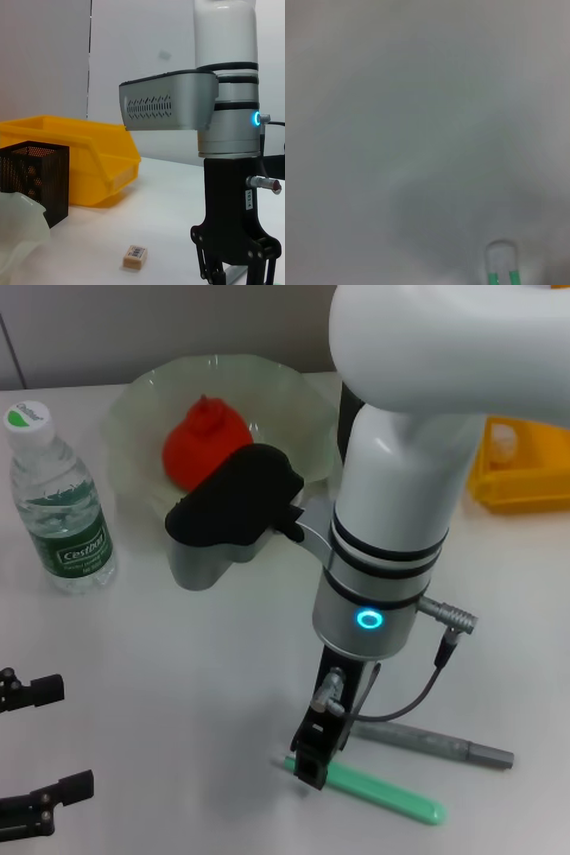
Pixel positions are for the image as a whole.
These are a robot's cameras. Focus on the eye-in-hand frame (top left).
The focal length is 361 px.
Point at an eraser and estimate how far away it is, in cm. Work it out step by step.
Location: (135, 256)
Edge pixels: (132, 268), (138, 246)
Apparent size = √((138 − 132)² + (268 − 246)²) = 23 px
Physical size ≈ 2.9 cm
Distance = focal length × physical size / apparent size = 361 × 2.9 / 23 = 45.5 cm
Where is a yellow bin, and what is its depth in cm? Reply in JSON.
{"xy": [95, 157], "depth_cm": 55.0}
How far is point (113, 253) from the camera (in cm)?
45.5
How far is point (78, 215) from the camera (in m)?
0.56
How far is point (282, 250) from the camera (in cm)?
50.0
